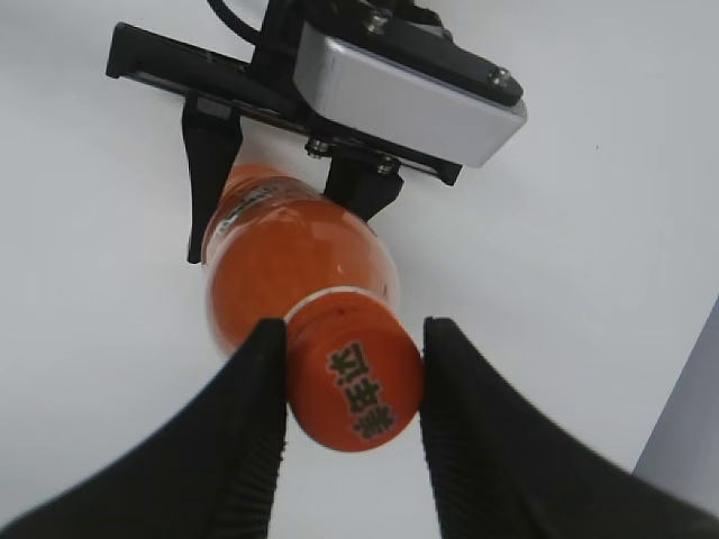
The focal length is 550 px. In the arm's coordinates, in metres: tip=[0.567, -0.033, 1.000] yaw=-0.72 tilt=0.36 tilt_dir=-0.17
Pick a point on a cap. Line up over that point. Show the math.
Cap: pixel (354, 384)
Where the gripper would land: (356, 364)
Gap right in the image ~ -0.004 m
Gap up in the image ~ 0.000 m
Image right, in the arm's axes = (cos(yaw), sin(yaw)) = (cos(-0.72), sin(-0.72)) = (0.752, -0.659)
Image up, in the arm's axes = (-sin(yaw), cos(yaw)) = (0.659, 0.752)
Move = gap right * image right + gap up * image up = -0.004 * (0.752, -0.659) + 0.000 * (0.659, 0.752) = (-0.003, 0.003) m
Goal = tip + move = (0.567, -0.033) + (-0.003, 0.003) = (0.564, -0.030) m
Length of the move = sqrt((-0.003)**2 + 0.003**2) = 0.004 m
Lined up already (within 0.02 m)? 0.004 < 0.02, so yes
